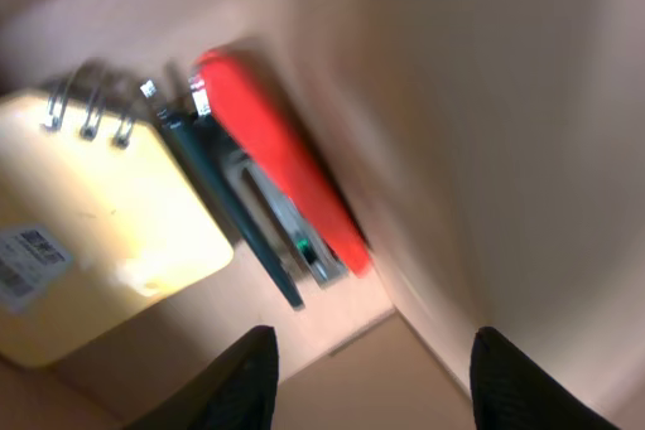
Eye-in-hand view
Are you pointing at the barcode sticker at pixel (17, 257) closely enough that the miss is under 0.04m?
Nope.

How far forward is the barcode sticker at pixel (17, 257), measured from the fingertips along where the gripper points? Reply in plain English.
Moving straight along its axis, the tool tip reaches the level of the barcode sticker at pixel (17, 257) after 3.6cm.

